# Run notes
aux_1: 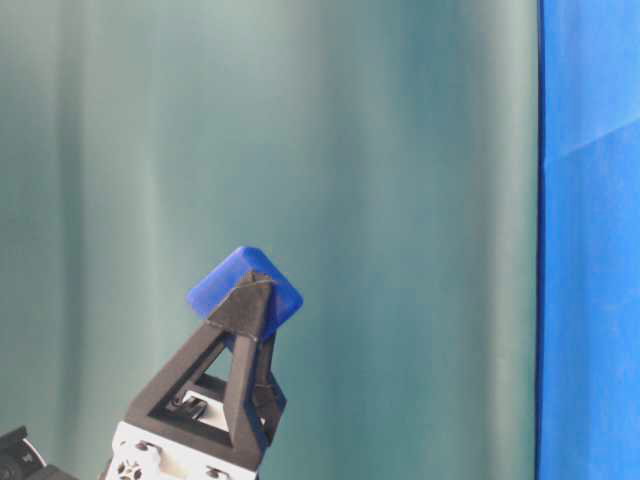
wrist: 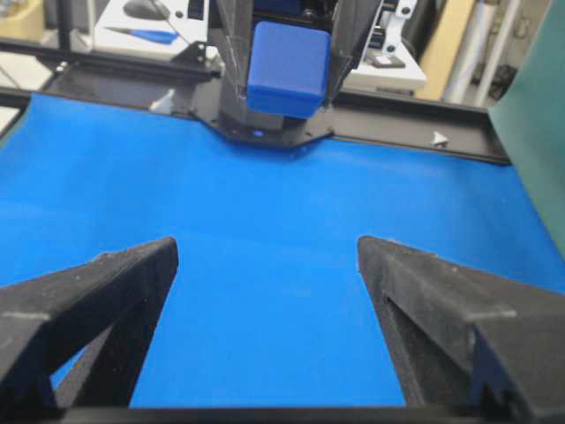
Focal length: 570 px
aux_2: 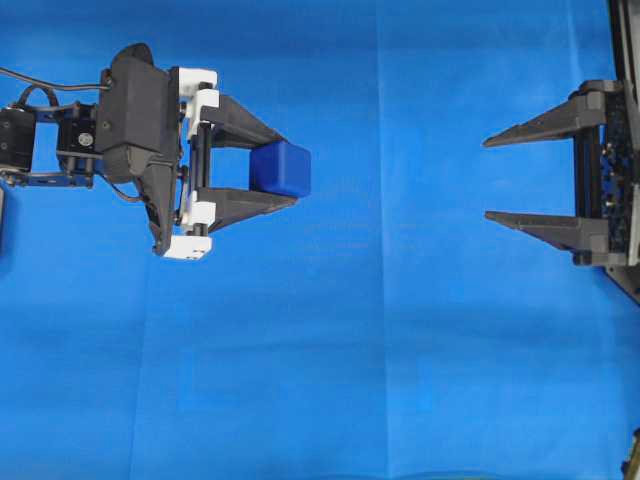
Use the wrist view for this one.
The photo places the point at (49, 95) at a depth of 755 mm.
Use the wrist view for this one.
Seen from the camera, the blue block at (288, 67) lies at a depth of 303 mm.
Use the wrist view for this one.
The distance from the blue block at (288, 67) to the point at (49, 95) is 552 mm.
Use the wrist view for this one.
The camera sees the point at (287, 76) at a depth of 302 mm.
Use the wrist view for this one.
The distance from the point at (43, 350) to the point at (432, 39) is 2118 mm.
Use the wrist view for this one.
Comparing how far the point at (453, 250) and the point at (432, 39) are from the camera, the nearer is the point at (453, 250).
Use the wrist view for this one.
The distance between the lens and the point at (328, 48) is 311 mm.
